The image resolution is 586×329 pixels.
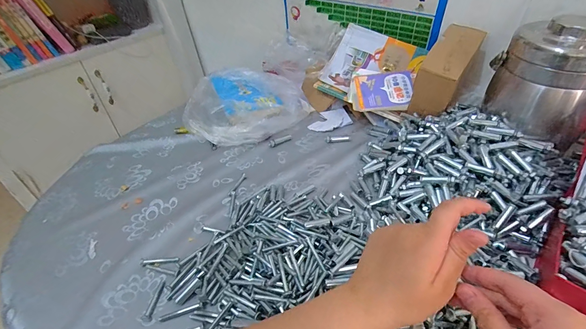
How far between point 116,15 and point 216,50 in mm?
489

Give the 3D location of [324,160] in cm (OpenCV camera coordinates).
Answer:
(6.2, -0.8, 60.8)

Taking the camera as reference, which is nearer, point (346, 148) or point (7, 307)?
point (7, 307)

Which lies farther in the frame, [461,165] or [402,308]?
[461,165]

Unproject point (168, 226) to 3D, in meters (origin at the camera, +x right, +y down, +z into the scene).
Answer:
(-0.209, 0.104, 0.508)

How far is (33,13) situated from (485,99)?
53.10 inches

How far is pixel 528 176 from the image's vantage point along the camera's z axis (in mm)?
450

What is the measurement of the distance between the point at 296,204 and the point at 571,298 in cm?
36.6

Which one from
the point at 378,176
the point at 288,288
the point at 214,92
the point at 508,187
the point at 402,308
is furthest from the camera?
the point at 214,92

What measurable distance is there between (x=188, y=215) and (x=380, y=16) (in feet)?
2.196

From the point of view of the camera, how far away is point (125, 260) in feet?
1.489

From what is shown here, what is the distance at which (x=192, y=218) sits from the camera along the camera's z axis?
0.515 meters

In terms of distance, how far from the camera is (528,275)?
0.364 metres

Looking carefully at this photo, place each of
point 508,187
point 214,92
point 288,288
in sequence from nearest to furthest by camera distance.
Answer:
point 288,288 < point 508,187 < point 214,92

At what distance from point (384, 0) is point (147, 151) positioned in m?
0.665

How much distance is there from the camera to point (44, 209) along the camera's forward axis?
550 mm

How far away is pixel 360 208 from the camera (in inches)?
19.79

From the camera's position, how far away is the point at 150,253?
462mm

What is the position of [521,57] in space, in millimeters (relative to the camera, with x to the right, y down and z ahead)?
(368, -172, 488)

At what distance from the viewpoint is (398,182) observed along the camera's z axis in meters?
0.522

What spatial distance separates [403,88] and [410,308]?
21.11 inches

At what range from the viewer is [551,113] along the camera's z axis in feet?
1.637

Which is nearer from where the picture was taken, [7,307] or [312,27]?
[7,307]
